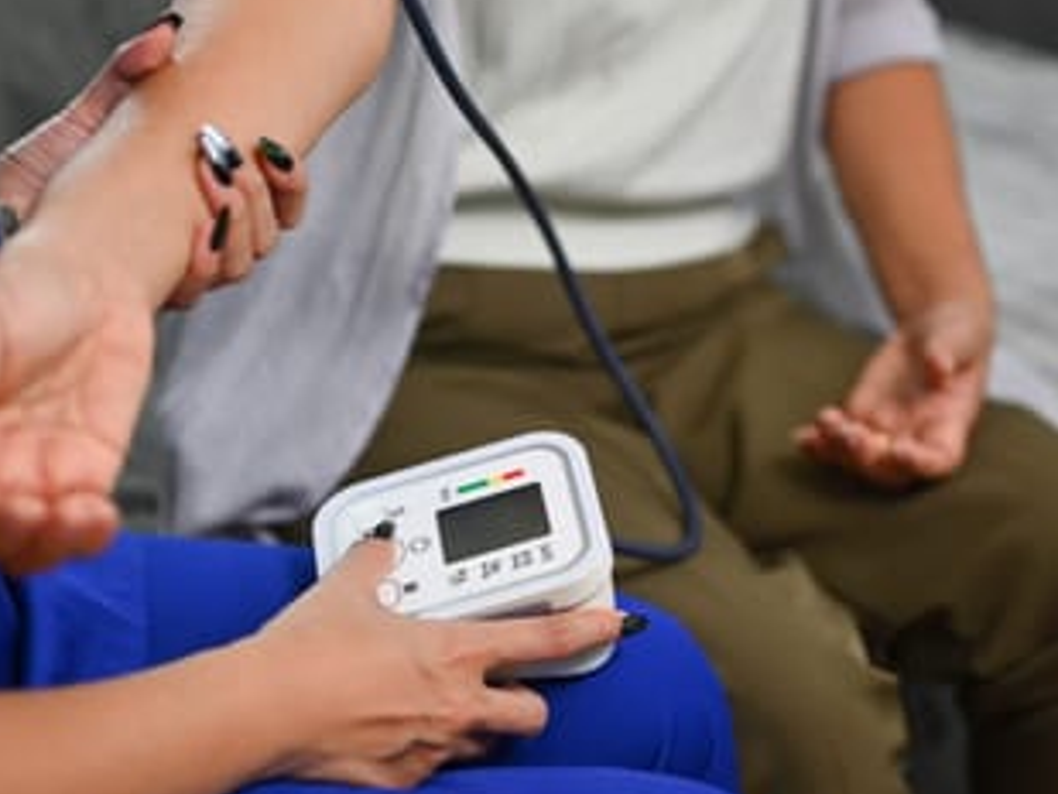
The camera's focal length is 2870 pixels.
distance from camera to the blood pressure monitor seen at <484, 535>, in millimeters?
1253 millimeters
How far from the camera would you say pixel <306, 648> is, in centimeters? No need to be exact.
114 centimeters
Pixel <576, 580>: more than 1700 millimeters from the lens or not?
no
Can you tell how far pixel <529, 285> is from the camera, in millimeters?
1518 millimeters
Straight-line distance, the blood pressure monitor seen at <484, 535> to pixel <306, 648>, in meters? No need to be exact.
0.14 meters
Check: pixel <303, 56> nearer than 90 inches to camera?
yes
